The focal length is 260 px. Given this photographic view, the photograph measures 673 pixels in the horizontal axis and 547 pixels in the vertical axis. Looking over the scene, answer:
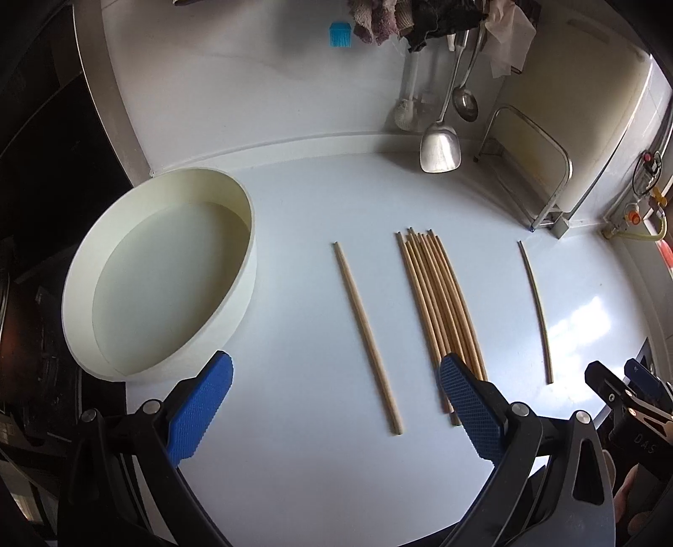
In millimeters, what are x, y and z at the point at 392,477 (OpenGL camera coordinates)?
(53, -191, -191)

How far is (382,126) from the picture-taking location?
416 mm

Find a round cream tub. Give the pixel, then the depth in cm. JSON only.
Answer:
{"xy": [139, 332], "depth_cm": 22.4}

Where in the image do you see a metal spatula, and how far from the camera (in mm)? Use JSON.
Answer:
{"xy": [440, 142], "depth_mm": 371}

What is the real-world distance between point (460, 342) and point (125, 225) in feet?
1.592

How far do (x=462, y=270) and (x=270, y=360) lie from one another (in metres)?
0.263

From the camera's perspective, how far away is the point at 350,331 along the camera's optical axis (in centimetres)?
27.0

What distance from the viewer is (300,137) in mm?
401

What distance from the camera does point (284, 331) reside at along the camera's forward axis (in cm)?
26.7

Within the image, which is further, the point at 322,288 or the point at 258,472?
the point at 322,288

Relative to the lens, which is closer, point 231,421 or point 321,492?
point 321,492

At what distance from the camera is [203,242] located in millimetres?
292

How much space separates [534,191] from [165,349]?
0.673 m

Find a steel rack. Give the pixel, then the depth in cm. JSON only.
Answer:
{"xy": [530, 168], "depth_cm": 35.6}

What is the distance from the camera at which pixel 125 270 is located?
265 millimetres

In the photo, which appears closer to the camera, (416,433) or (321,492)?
(321,492)

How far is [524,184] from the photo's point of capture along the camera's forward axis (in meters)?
0.412

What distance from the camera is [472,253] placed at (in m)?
0.333

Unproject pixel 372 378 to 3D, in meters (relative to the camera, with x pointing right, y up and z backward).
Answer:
(0.035, -0.099, -0.244)

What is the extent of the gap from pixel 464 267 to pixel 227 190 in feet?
1.071
